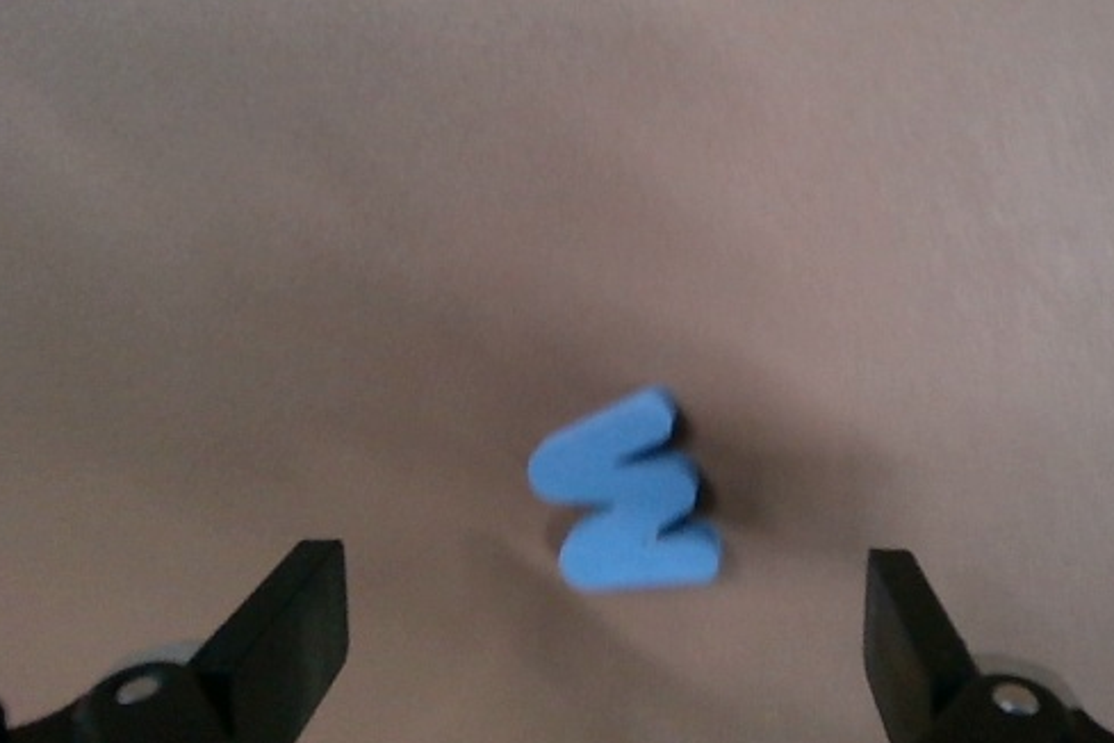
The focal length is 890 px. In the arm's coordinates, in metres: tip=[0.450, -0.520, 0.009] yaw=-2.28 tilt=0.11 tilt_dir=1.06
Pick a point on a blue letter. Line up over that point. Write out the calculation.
Blue letter: pixel (627, 493)
Going straight down, the gripper lands at: (617, 566)
Gap right in the picture ≈ 0.003 m
Gap up in the picture ≈ 0.015 m
Picture right, in the arm's axes = (cos(yaw), sin(yaw)) = (cos(-2.28), sin(-2.28)) = (-0.651, -0.759)
Picture up, in the arm's axes = (-sin(yaw), cos(yaw)) = (0.759, -0.651)
Move = gap right × picture right + gap up × picture up = 0.003 × (-0.651, -0.759) + 0.015 × (0.759, -0.651) = (0.009, -0.012) m
Target = tip + move = (0.450, -0.520) + (0.009, -0.012) = (0.459, -0.532) m
Distance to move = √(0.009² + (-0.012)²) = 0.015 m
Lined up before the move (within 0.02 m)? 0.015 < 0.02, so yes
